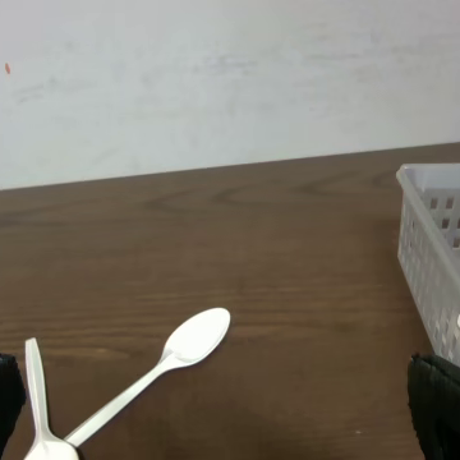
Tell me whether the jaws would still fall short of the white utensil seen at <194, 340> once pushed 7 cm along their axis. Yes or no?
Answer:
Yes.
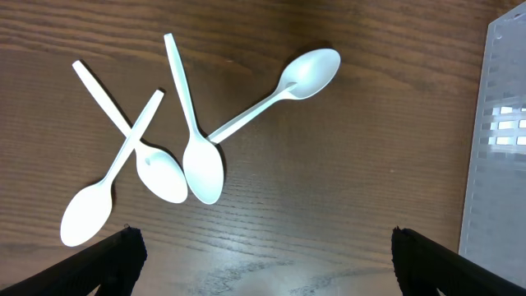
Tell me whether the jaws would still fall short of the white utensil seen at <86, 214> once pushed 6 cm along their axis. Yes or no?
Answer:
Yes.
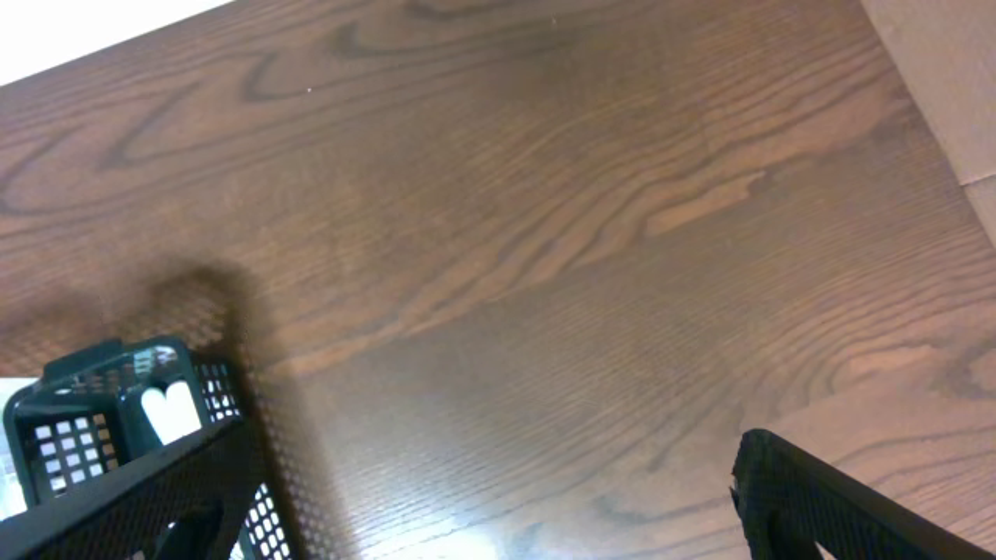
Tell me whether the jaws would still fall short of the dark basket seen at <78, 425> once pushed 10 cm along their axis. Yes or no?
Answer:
Yes.
